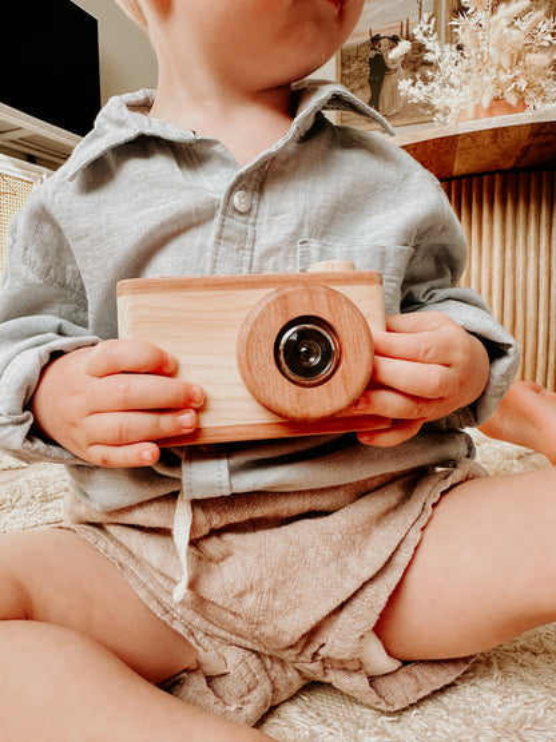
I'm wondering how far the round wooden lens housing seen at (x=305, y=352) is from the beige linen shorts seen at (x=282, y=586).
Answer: approximately 14.5 cm
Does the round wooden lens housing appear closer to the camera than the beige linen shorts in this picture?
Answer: yes
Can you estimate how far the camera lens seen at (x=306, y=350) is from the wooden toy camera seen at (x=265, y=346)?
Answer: approximately 2.0 cm
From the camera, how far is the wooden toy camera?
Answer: approximately 43.1 cm
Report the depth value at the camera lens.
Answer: approximately 43.4 cm
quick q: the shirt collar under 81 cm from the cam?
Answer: yes
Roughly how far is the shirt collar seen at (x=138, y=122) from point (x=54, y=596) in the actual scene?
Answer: approximately 28.5 cm
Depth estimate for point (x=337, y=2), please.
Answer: approximately 56.4 cm
